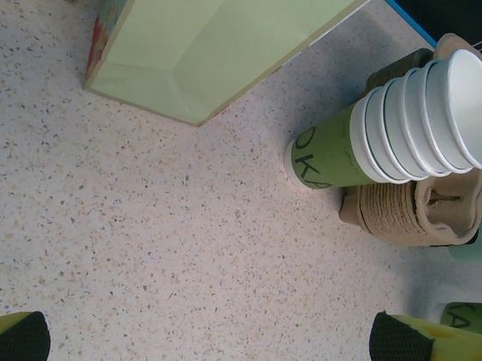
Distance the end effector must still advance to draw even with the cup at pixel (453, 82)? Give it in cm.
About 19.3 cm along the axis.

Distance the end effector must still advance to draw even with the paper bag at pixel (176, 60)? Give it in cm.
About 18.2 cm along the axis.

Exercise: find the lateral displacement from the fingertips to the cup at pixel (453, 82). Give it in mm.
176 mm to the right.

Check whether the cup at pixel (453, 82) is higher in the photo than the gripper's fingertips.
Yes.

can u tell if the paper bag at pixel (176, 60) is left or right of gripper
Left, no doubt.

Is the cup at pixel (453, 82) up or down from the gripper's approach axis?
Move up.

